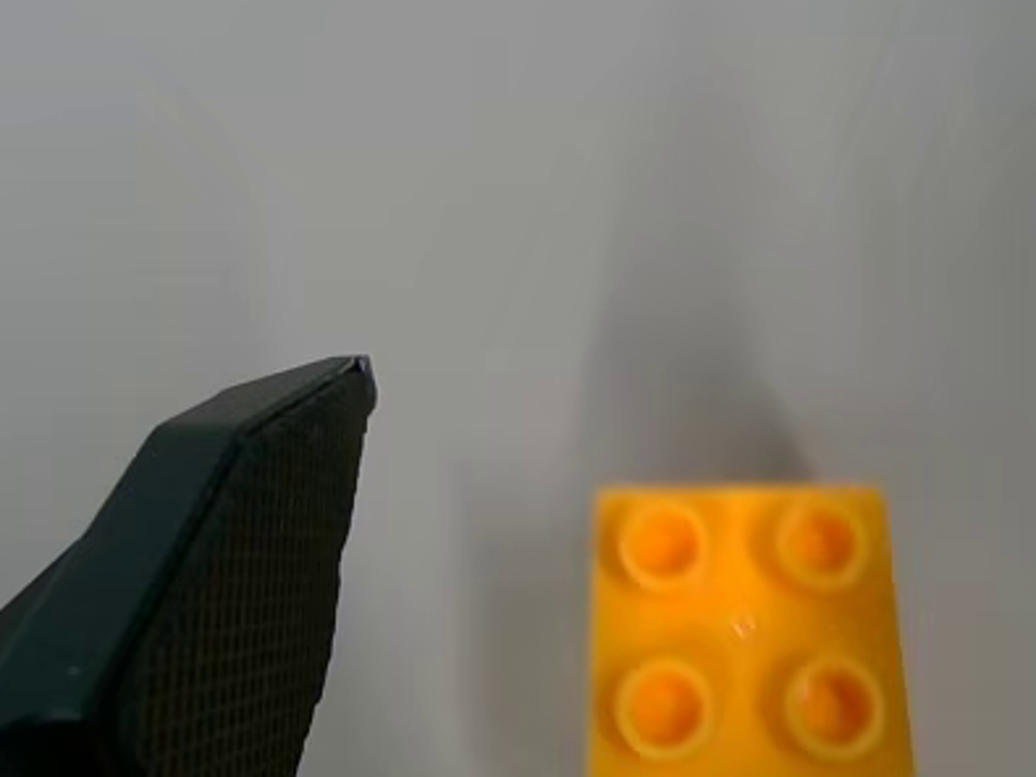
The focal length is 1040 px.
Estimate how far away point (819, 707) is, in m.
0.112
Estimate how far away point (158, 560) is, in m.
0.062
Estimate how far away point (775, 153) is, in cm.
19.0
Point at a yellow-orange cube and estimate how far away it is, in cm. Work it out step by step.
Position in the image: (748, 647)
Opposite edges: (591, 648), (898, 648)
Size in the image = 898 − 591 = 307 px
Physical size ≈ 3.4 cm
Depth = focal length × physical size ÷ size in the image = 1040 × 3.4 ÷ 307 = 11.5 cm
